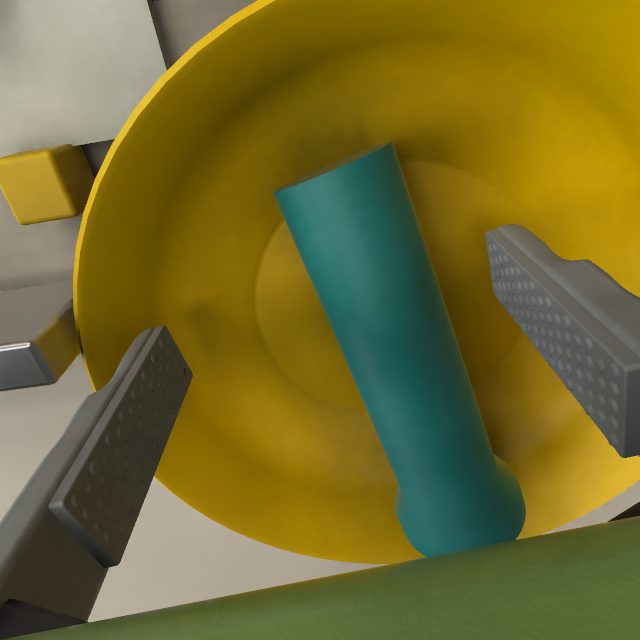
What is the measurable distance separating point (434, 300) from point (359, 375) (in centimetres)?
3.6

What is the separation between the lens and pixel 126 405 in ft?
0.38

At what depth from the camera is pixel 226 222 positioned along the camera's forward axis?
0.16 meters

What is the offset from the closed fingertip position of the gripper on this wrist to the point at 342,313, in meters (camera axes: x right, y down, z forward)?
(0.005, 0.001, -0.003)

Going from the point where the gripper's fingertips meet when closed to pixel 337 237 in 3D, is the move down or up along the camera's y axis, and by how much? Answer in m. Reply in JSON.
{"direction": "up", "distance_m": 0.020}

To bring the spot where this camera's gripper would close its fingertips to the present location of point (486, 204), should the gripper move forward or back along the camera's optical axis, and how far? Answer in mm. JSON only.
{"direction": "forward", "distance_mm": 21}

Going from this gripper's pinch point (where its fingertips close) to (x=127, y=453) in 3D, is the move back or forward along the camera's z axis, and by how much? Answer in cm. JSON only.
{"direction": "back", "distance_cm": 3.5}

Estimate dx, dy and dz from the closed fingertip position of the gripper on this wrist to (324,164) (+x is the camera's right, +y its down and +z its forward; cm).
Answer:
(-0.1, -5.1, 1.1)

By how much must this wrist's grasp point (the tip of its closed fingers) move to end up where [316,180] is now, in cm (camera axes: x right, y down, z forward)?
(-0.3, -3.5, -2.2)

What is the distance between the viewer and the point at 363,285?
0.14 meters

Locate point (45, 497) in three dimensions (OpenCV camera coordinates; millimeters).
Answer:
(-55, 35, 90)

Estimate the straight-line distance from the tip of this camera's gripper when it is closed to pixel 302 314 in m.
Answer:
0.04

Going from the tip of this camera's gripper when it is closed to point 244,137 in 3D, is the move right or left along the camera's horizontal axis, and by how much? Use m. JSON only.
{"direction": "left", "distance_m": 0.026}

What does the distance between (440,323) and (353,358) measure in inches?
1.21

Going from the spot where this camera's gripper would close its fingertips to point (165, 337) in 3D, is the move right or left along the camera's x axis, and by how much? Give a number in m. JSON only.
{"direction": "left", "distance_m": 0.052}

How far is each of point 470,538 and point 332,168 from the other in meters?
0.14

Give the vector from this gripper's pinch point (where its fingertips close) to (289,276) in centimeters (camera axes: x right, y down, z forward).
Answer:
(-1.4, -1.4, 3.5)

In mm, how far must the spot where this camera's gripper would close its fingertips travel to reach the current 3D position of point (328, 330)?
48

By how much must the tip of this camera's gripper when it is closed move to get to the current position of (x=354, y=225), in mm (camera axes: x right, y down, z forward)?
(8, -24, -18)

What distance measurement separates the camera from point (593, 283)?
0.09 metres
